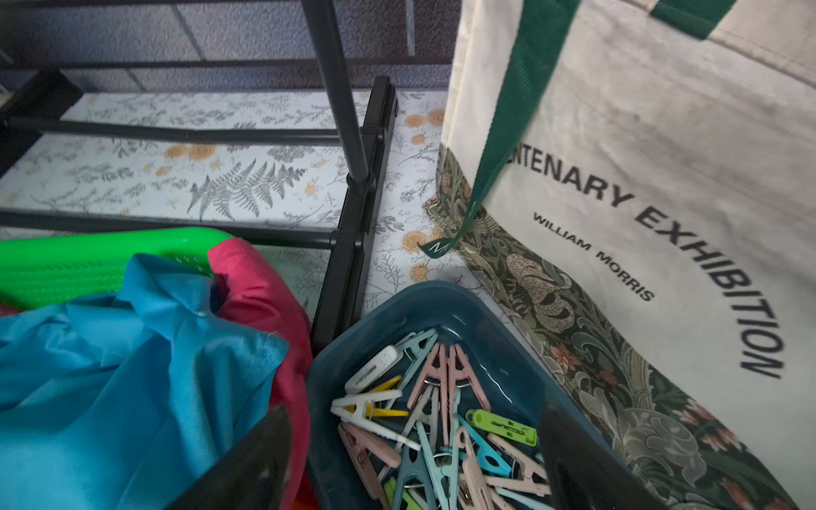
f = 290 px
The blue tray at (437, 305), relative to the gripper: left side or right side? right
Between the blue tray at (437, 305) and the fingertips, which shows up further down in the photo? the fingertips
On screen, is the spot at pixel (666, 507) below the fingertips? yes
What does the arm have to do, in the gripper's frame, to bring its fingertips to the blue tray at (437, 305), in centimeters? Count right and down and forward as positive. (2.2, 6.4, 15.1)
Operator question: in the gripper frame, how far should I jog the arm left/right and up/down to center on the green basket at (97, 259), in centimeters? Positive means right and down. (-26.9, 2.2)
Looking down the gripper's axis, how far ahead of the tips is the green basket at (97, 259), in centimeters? 15.1
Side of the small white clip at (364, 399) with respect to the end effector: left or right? left
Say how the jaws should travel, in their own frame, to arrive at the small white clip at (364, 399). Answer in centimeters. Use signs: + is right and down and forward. (-4.1, 11.5, 9.9)
